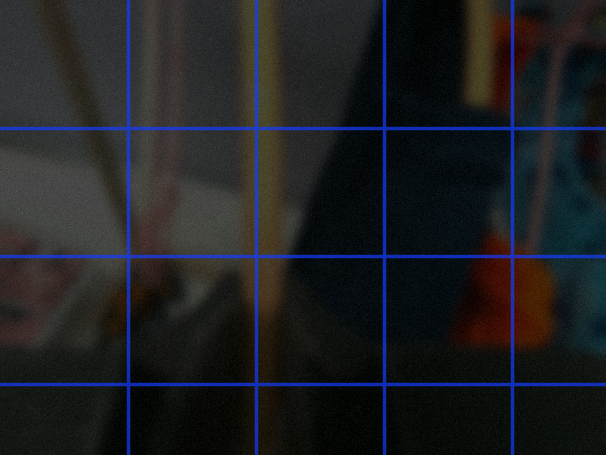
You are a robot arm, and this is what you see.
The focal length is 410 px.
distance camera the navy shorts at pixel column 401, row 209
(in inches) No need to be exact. About 9 in.
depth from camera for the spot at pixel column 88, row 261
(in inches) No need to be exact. About 21 in.
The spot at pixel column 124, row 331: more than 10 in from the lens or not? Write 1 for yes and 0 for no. 1
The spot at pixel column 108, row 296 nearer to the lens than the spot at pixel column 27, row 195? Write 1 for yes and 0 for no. 1
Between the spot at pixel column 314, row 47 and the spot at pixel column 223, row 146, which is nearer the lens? The spot at pixel column 314, row 47.
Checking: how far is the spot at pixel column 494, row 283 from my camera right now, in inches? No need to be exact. About 8 in.
